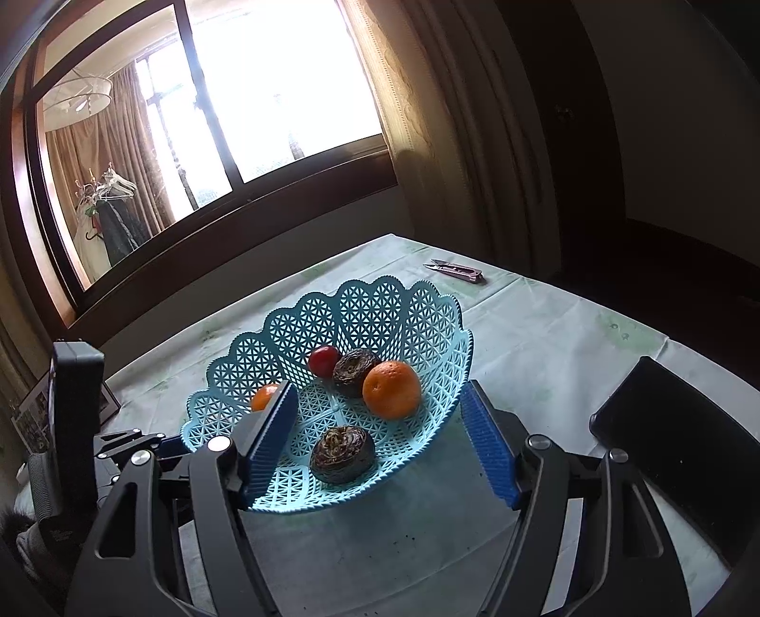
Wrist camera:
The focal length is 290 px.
The pale green-patterned cloth at [421, 545] has a depth from the camera of 0.112 metres.
The real-world distance between the red fruit at [326, 356] and the pale green-patterned cloth at [421, 545] is approximately 0.166 metres.
The breadth of the orange at [392, 390] is about 0.037 metres.
Of the orange at [392, 390] and the red fruit at [326, 356], the lower depth value goes to the orange.
